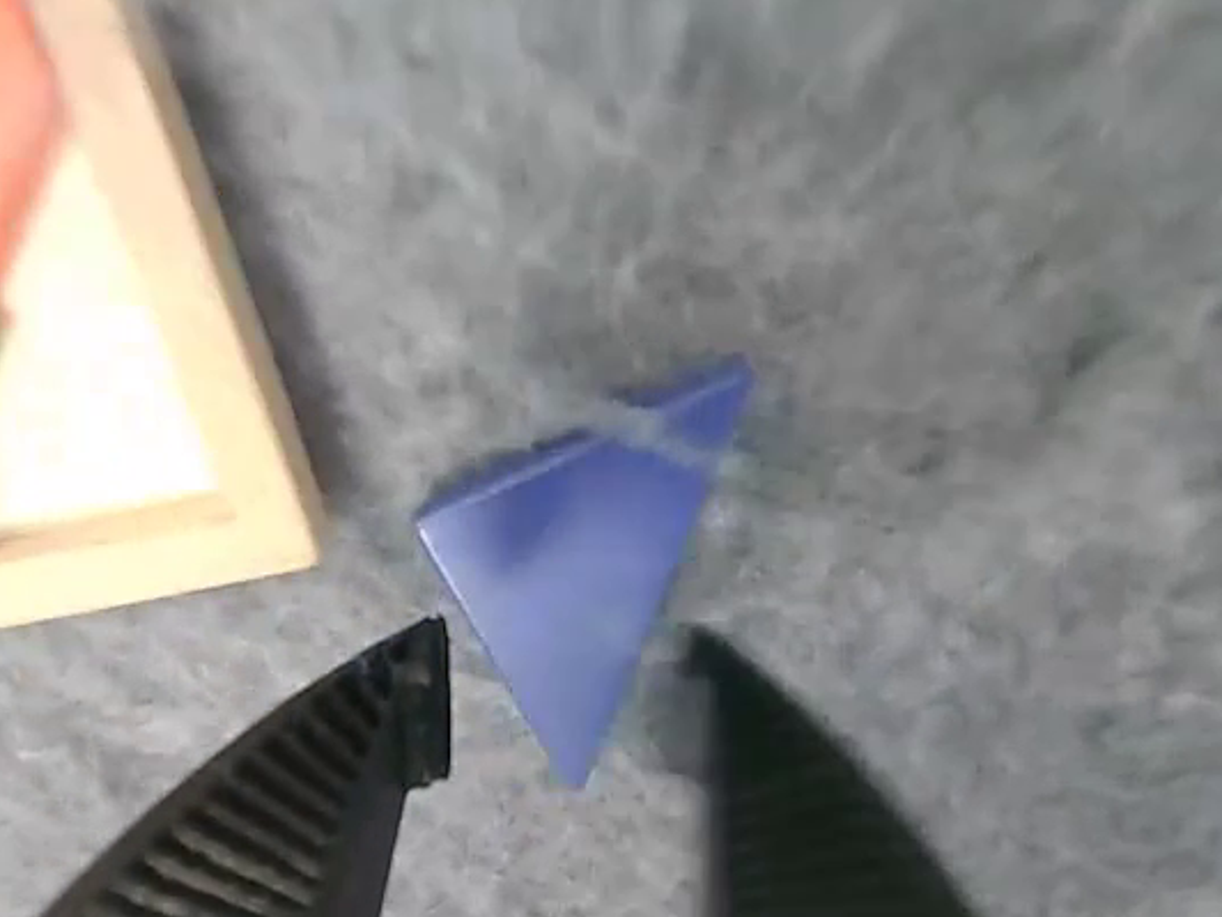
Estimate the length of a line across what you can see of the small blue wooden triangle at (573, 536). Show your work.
Physical size: about 3.1 cm
Opposite edges: (449, 485), (672, 578)
Size in pixels = sqrt((672 - 449)^2 + (578 - 485)^2) = 242 px
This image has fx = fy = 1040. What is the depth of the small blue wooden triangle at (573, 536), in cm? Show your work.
Depth = focal length * physical size / size in pixels = 1040 * 3.1 / 242 = 13.3 cm
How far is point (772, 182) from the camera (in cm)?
11.7
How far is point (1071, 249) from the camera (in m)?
0.119
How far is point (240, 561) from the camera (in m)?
0.133
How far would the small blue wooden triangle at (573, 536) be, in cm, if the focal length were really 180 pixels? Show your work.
Depth = focal length * physical size / size in pixels = 180 * 3.1 / 242 = 2.3 cm
